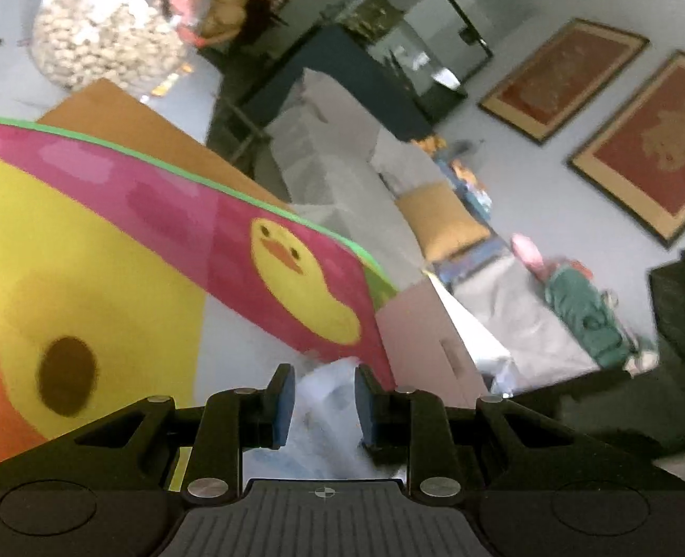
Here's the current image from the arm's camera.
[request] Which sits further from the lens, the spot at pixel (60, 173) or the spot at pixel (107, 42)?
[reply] spot at pixel (107, 42)
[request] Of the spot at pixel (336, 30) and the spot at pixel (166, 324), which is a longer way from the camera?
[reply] spot at pixel (336, 30)
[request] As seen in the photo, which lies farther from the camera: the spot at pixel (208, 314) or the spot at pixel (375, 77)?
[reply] spot at pixel (375, 77)
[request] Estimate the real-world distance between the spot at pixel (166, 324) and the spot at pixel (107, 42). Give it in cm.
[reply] 46.9
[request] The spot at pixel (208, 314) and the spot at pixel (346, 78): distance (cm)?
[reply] 219.1
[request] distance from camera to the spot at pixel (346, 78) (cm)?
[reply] 204.9
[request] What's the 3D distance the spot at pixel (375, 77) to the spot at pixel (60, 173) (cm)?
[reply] 225.4
